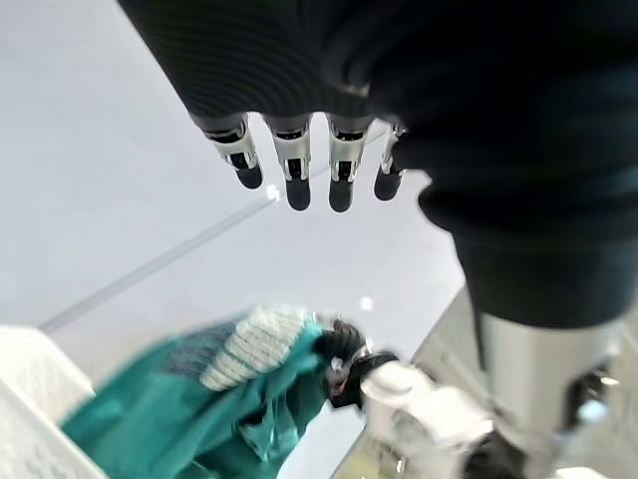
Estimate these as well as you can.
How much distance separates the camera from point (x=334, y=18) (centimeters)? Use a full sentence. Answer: The range from the camera to point (x=334, y=18) is 4.8 cm.
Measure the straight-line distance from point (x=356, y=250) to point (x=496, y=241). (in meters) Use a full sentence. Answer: Taking depth into account, point (x=356, y=250) and point (x=496, y=241) are 0.821 m apart.
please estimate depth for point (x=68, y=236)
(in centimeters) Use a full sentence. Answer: The camera is separated from point (x=68, y=236) by 59.2 cm.
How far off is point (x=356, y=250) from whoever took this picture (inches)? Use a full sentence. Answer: The depth of point (x=356, y=250) is 34.7 in.
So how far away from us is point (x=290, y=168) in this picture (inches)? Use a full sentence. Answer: Along the camera's viewing axis, point (x=290, y=168) is 6.6 in out.
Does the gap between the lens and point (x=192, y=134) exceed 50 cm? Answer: yes
